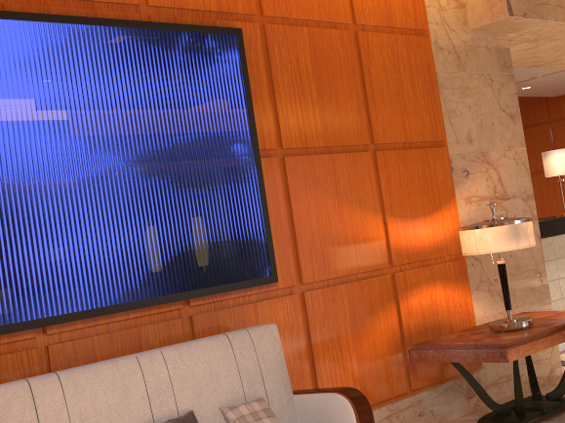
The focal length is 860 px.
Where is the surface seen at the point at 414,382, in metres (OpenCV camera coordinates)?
(0.84, 1.10, 5.56)

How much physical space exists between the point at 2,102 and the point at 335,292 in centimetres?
226

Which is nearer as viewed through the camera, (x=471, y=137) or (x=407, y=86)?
(x=407, y=86)

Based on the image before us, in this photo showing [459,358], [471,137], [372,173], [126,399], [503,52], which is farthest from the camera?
[503,52]

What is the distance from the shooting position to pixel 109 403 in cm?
382

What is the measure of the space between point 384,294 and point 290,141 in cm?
118

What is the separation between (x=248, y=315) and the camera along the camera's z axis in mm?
4744

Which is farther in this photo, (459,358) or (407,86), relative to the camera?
(407,86)

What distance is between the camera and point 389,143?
5.72 meters

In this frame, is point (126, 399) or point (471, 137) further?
point (471, 137)

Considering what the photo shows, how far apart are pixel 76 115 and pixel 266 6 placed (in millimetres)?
1521

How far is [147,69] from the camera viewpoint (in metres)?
4.44

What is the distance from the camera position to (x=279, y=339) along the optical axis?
14.9ft

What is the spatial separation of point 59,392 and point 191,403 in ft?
2.14

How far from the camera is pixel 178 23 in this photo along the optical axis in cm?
459

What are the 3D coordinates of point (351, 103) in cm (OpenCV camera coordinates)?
(44, -69, 549)

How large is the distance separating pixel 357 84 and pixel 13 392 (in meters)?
2.97

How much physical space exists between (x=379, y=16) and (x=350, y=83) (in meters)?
0.60

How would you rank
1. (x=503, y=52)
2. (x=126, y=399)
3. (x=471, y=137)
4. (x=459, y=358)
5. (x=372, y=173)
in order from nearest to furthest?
(x=126, y=399), (x=459, y=358), (x=372, y=173), (x=471, y=137), (x=503, y=52)

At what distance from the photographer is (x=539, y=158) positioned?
14554mm

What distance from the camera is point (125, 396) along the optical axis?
3874mm

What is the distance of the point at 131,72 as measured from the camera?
4.37 meters

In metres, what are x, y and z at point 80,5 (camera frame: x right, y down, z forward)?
(-1.01, -1.03, 4.31)
